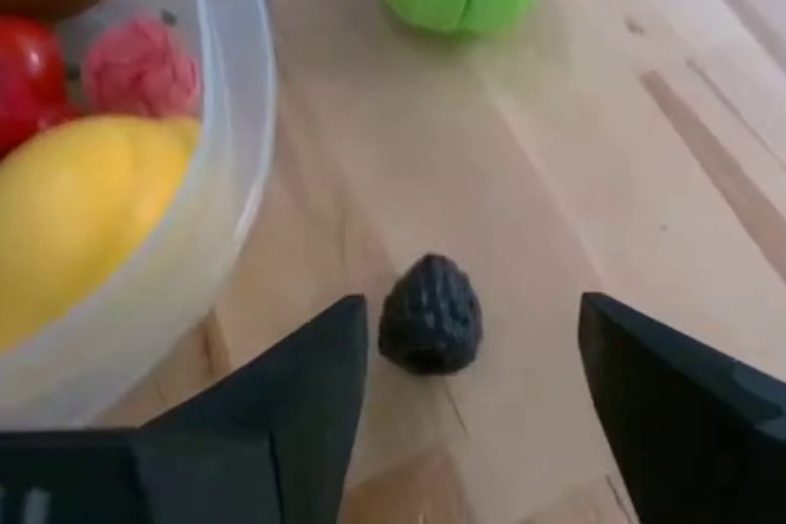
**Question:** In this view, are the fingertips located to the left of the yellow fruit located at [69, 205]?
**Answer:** No

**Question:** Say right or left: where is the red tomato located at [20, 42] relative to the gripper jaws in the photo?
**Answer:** Left

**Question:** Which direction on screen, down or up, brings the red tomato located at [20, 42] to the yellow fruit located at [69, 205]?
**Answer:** Down

